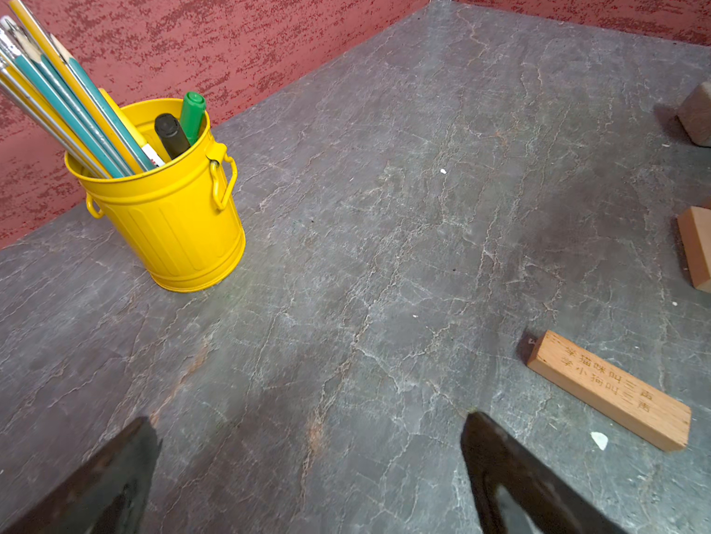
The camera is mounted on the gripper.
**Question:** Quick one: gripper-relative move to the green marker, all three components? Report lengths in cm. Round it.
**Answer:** 8 centimeters to the left, 8 centimeters up, 17 centimeters forward

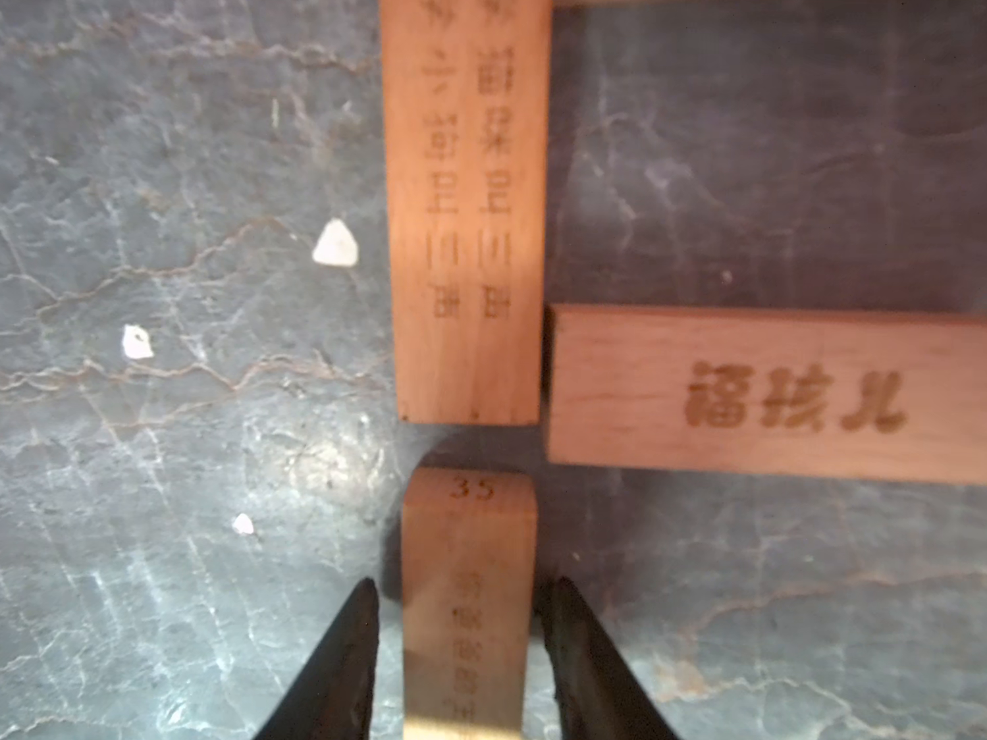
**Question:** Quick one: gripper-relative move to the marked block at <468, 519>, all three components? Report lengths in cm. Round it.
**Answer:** 0 centimeters to the right, 3 centimeters up, 0 centimeters back

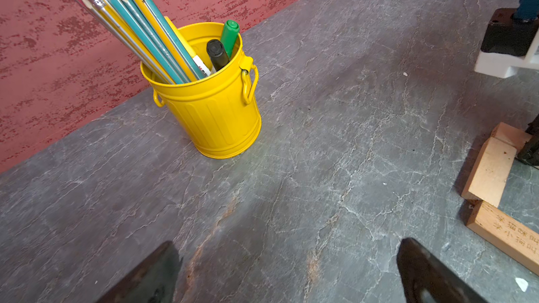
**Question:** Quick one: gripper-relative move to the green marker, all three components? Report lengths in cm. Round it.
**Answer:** 5 centimeters to the left, 7 centimeters up, 16 centimeters forward

